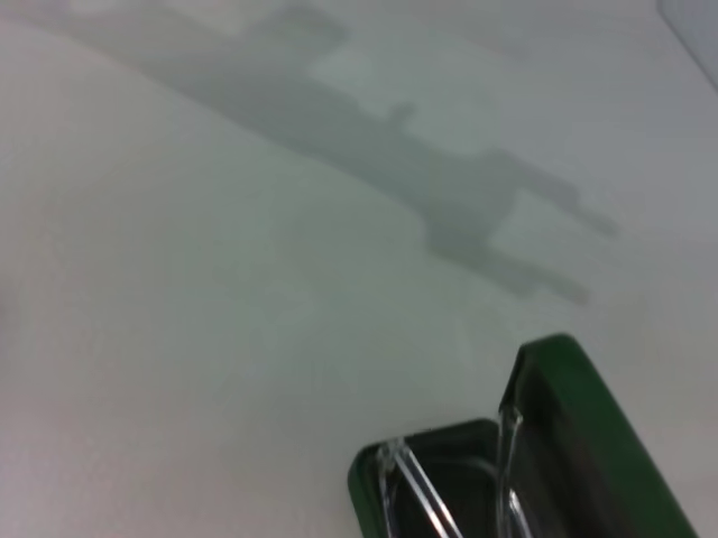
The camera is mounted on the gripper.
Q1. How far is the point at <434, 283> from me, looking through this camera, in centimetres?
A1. 31.8 centimetres

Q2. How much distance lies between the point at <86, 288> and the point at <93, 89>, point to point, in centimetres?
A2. 14.0 centimetres

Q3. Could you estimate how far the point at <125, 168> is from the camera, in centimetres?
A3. 32.6 centimetres

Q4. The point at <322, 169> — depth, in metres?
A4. 0.351 metres

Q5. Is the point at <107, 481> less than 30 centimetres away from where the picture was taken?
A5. Yes

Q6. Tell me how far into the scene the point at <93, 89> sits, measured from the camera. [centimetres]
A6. 36.3 centimetres

